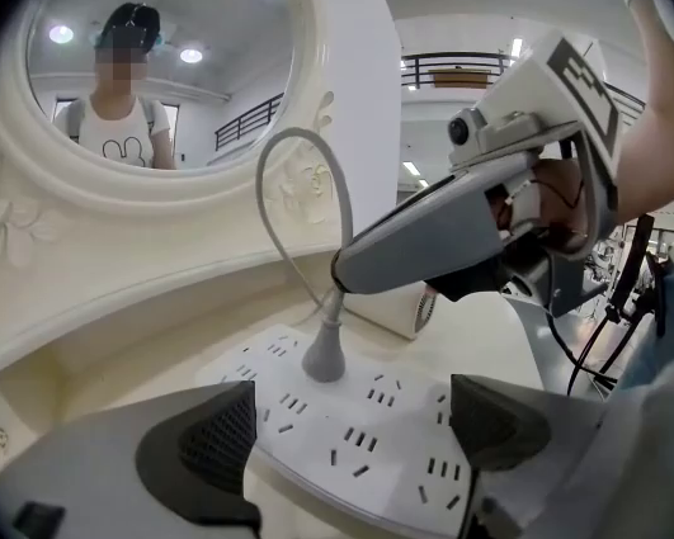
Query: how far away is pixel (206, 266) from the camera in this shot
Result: ~14.6 cm
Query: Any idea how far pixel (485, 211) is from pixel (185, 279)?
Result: ~18.9 cm
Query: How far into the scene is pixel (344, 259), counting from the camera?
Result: ~8.9 cm
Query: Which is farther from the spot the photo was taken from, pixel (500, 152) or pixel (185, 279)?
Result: Pixel (185, 279)
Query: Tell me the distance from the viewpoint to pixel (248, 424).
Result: ~6.3 cm
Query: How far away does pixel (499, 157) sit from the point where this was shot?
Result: ~6.3 cm
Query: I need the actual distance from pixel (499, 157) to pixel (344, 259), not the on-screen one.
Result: ~8.8 cm
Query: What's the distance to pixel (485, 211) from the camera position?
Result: ~5.8 cm
